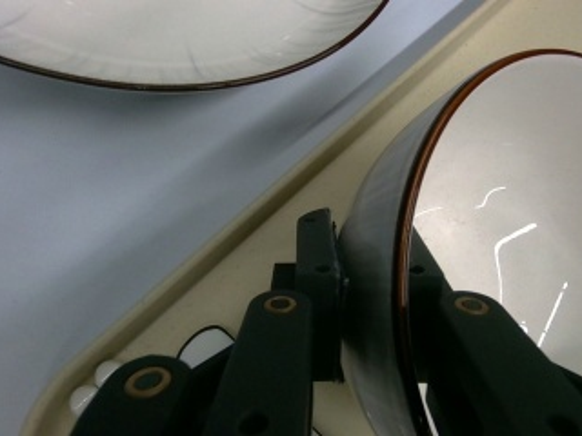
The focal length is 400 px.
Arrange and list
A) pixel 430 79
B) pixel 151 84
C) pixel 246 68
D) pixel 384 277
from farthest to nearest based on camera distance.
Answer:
pixel 430 79
pixel 246 68
pixel 151 84
pixel 384 277

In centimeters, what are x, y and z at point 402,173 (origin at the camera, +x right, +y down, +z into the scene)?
(2.2, -0.9, 7.5)

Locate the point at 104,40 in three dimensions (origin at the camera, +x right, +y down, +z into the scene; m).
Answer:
(-0.056, -0.053, 0.122)

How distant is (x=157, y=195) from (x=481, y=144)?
103 millimetres

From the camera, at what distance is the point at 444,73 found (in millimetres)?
166

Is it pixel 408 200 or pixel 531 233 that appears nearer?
pixel 408 200

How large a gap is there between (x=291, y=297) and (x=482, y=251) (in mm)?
95

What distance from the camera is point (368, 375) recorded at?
0.243ft

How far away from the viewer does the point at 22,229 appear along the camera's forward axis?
0.394ft

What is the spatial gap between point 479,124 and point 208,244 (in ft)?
0.281

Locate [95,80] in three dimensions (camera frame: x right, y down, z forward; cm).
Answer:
(-4.7, -3.3, 9.8)

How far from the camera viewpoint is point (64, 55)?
11.1cm

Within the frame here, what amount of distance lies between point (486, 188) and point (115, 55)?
0.124 metres

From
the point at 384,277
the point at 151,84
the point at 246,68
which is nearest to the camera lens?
the point at 384,277

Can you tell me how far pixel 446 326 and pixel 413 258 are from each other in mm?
20

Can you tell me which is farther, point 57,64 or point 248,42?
point 248,42

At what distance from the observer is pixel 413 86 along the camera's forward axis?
0.159m

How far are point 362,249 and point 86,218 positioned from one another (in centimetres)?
9.0

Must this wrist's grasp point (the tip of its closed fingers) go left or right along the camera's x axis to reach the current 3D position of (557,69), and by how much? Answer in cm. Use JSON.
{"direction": "right", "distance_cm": 4.8}

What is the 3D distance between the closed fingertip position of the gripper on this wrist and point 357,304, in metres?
0.036

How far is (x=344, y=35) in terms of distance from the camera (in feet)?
0.403

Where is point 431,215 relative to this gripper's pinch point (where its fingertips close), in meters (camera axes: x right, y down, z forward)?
(0.031, -0.008, 0.018)

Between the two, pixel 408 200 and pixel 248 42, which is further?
pixel 248 42

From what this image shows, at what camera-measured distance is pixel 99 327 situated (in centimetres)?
12.0

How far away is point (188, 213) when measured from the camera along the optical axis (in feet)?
0.433

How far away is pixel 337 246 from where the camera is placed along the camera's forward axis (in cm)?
8.7

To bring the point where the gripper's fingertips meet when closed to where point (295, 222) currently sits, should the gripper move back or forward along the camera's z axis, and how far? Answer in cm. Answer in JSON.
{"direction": "forward", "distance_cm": 2.6}
